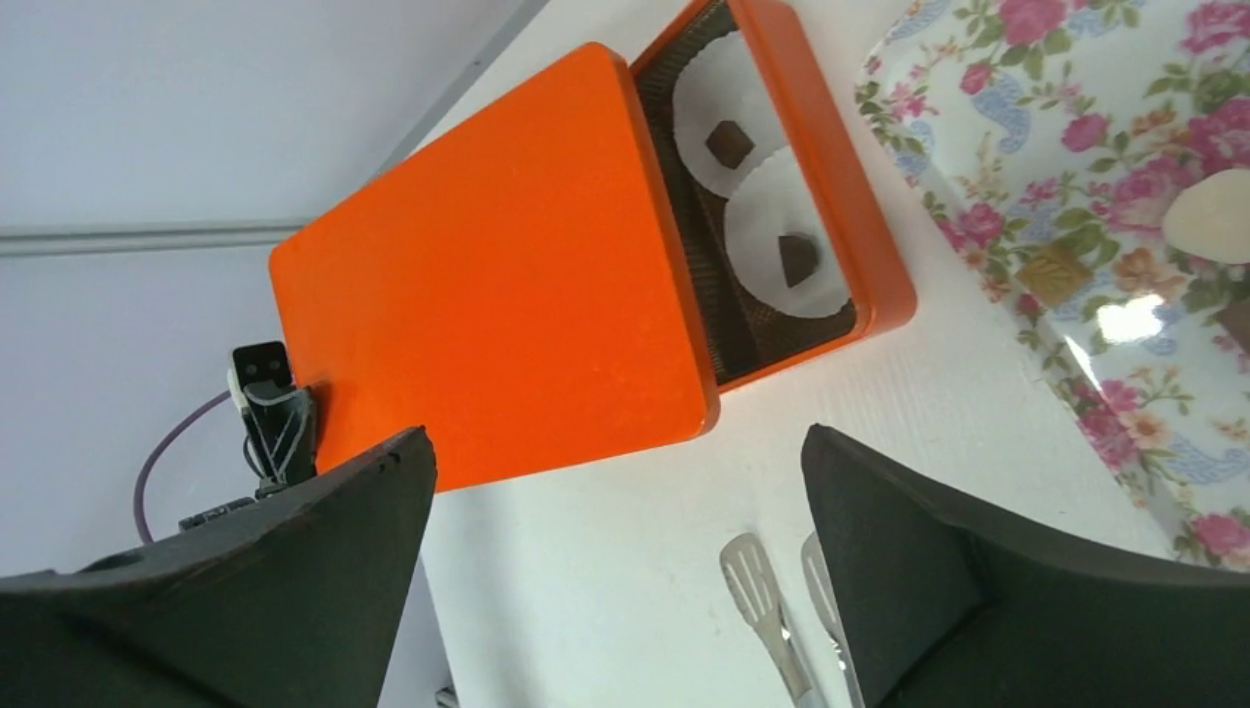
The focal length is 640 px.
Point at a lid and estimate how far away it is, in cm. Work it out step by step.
Location: (484, 291)
Edge pixels: (441, 138), (530, 471)
Apparent span = √((530 - 441)² + (471 - 138)²) = 345 px
Physical span ≈ 19.0 cm
Depth = focal length × physical span / apparent span = 640 × 19.0 / 345 = 35.2 cm
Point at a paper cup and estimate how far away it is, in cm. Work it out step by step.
Location: (770, 213)
Edge pixels: (748, 175), (805, 317)
Apparent span = √((805 - 748)² + (317 - 175)²) = 153 px
Physical span ≈ 9.0 cm
Depth = focal length × physical span / apparent span = 640 × 9.0 / 153 = 37.6 cm
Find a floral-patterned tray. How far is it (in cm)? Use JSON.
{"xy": [1053, 109], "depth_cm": 27.5}
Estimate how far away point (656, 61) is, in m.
0.371
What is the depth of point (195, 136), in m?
0.611
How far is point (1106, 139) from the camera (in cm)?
26.3
